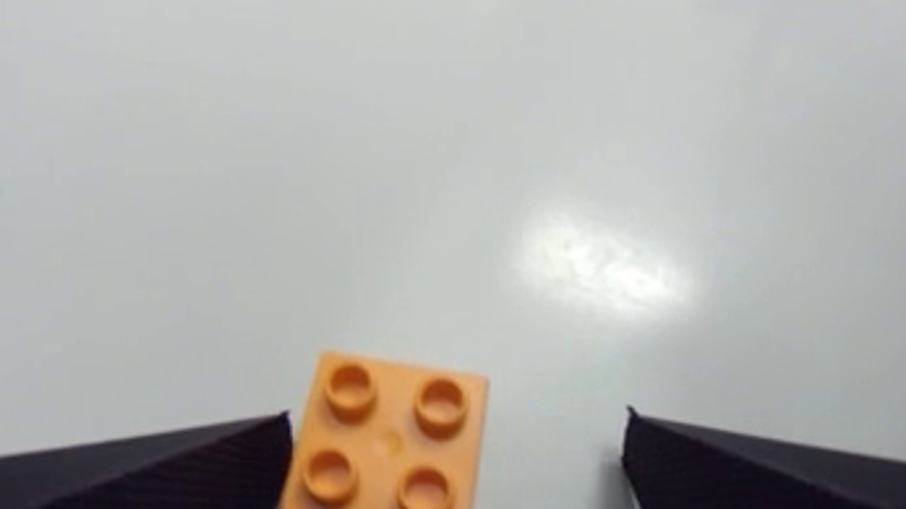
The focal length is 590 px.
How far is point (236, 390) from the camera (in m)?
0.12
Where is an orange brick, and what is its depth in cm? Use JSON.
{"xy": [379, 489], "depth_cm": 9.2}
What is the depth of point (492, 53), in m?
0.19
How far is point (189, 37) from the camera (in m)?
0.20
